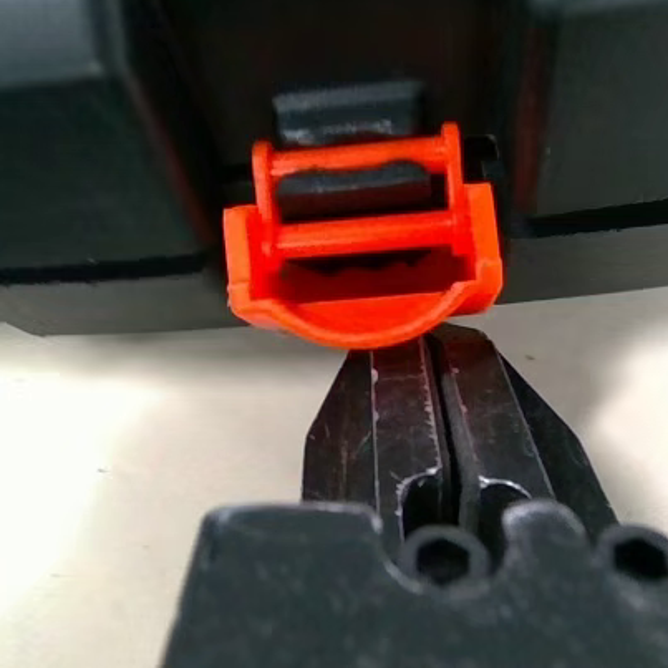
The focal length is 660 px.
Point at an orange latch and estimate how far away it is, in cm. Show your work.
Location: (372, 279)
Edges: (228, 254), (497, 226)
Size in the image = sqrt((497 - 228)^2 + (254 - 226)^2) = 270 px
True size ≈ 2.7 cm
Depth = focal length * true size / size in the image = 660 * 2.7 / 270 = 6.6 cm
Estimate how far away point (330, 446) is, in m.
0.071
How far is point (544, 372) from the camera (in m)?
0.105
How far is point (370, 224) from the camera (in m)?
0.068
